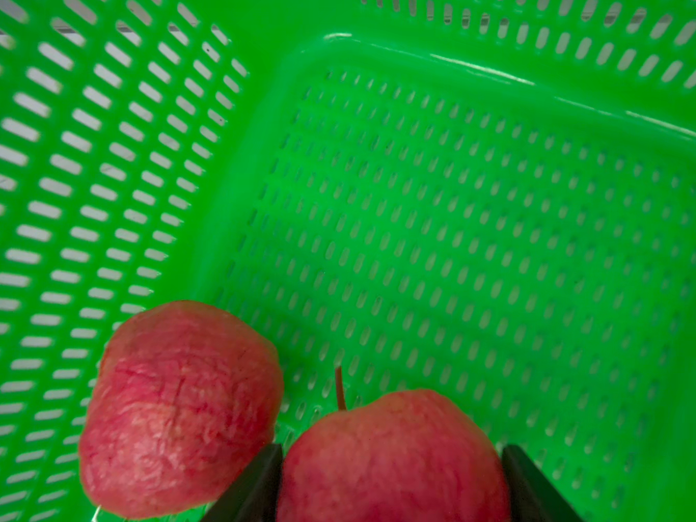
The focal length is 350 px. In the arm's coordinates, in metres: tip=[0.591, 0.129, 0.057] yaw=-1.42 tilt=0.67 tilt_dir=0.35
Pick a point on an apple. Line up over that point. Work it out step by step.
Apple: at (390, 492)
Spot straight below the gripper: (393, 472)
Offset right in the image ≈ 0.004 m
Offset up in the image ≈ 0.004 m
Image right, in the arm's axes = (cos(yaw), sin(yaw)) = (cos(-1.42), sin(-1.42)) = (0.150, -0.989)
Image up, in the arm's axes = (-sin(yaw), cos(yaw)) = (0.989, 0.150)
Move = offset right · image right + offset up · image up = 0.004 · (0.150, -0.989) + 0.004 · (0.989, 0.150) = (0.005, -0.003) m
New position = tip + move = (0.591, 0.129) + (0.005, -0.003) = (0.596, 0.126) m
Distance to move = √(0.005² + (-0.003)²) = 0.006 m
Lined up to begin with (within 0.02 m)? 0.006 < 0.02, so yes
